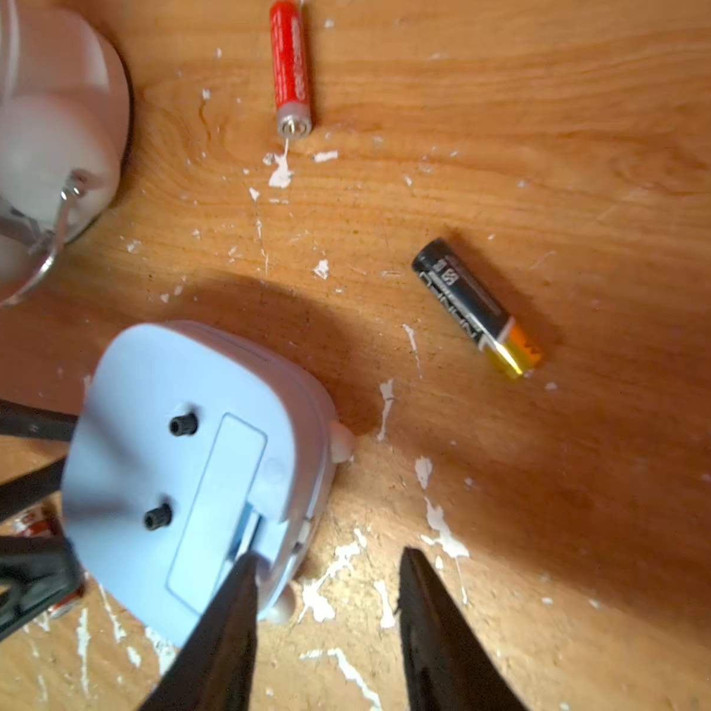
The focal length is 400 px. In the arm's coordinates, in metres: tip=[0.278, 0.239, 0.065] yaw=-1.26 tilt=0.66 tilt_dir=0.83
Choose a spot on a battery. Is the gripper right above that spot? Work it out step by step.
Battery: at (477, 306)
Where the gripper would land: (386, 512)
Error right in the picture ~ 0.032 m
Error up in the picture ~ 0.065 m
Picture right, in the arm's axes = (cos(yaw), sin(yaw)) = (cos(-1.26), sin(-1.26)) = (0.306, -0.952)
Picture up, in the arm's axes = (-sin(yaw), cos(yaw)) = (0.952, 0.306)
Move = error right * picture right + error up * picture up = 0.032 * (0.306, -0.952) + 0.065 * (0.952, 0.306) = (0.072, -0.011) m
Target = tip + move = (0.278, 0.239) + (0.072, -0.011) = (0.350, 0.228) m
Length of the move = sqrt(0.072**2 + (-0.011)**2) = 0.073 m
Lined up (within 0.02 m)? 0.073 >= 0.02, so no
